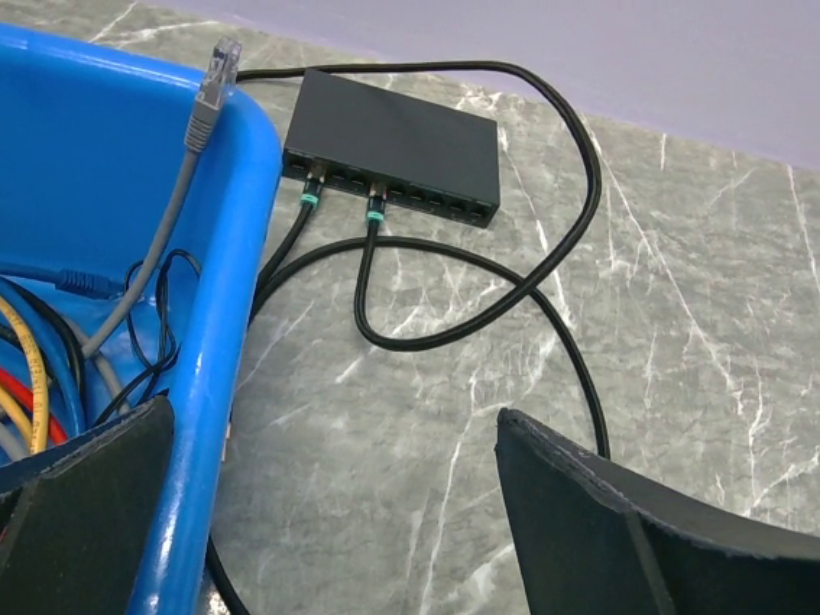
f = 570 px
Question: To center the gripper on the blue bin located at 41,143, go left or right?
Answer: Left

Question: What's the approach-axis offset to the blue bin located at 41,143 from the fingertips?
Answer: 13.7 centimetres

